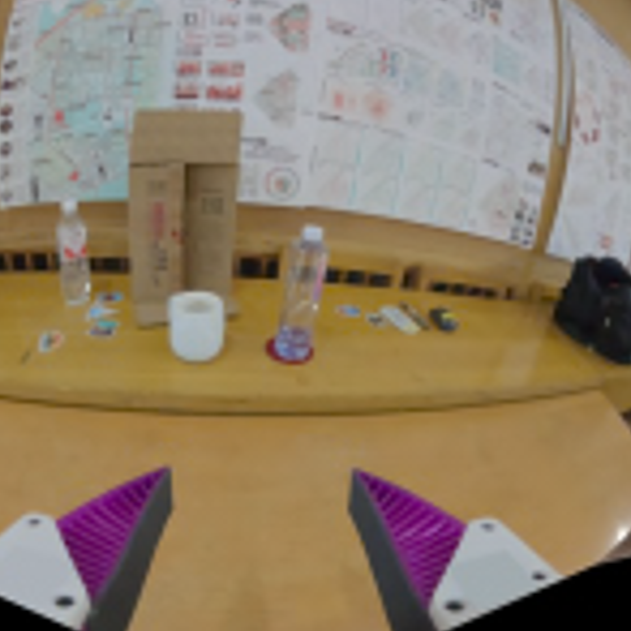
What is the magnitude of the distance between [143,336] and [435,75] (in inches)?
37.99

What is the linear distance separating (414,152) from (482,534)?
99.0cm

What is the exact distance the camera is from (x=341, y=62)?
76.6cm

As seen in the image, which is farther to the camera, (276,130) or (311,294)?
(276,130)

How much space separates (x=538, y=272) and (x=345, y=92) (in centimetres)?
94.1

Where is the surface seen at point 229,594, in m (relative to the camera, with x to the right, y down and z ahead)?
(-0.084, 0.311, 0.325)

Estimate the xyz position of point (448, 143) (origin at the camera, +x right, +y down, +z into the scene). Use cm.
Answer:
(38.3, -47.5, 92.0)

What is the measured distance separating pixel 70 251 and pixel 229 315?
1.182 feet

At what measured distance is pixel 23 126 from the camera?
638 mm

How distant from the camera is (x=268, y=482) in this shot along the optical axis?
483 millimetres

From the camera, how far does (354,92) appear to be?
81.0cm

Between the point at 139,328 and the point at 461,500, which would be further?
the point at 139,328

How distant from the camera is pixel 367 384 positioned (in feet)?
2.136

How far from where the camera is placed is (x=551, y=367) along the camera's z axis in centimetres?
84.6

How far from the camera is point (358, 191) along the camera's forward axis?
94.1 centimetres

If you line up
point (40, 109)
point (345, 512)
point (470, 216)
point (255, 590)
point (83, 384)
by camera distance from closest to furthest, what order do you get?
point (255, 590)
point (345, 512)
point (83, 384)
point (40, 109)
point (470, 216)

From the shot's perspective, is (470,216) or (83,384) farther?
(470,216)

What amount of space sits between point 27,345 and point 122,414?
245 millimetres

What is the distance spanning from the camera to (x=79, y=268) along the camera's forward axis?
0.658 m

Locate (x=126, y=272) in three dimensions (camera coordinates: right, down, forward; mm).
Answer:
(-501, -121, 915)

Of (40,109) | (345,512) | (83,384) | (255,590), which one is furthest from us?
(40,109)

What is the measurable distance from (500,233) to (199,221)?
36.21 inches

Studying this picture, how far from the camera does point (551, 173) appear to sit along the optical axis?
1028 mm
